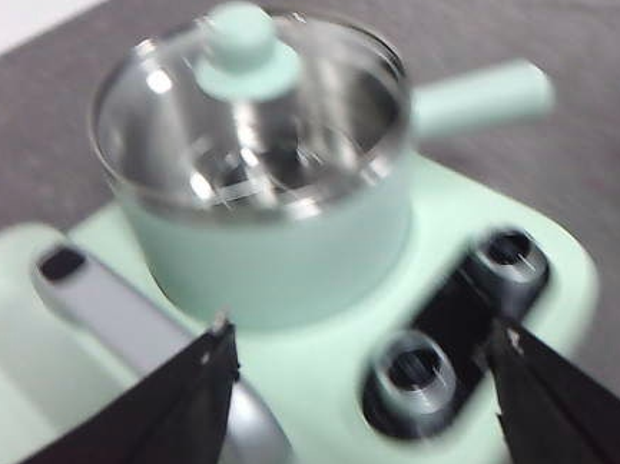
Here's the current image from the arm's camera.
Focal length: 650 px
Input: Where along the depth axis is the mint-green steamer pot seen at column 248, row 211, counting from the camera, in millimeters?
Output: About 268 millimeters.
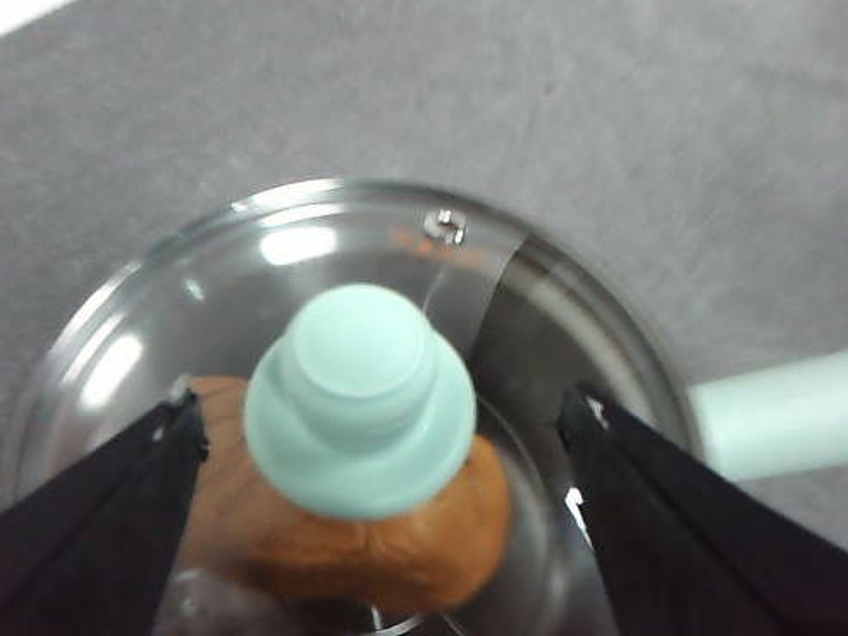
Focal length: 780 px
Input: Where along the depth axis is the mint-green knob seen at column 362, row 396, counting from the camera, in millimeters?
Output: About 147 millimeters.
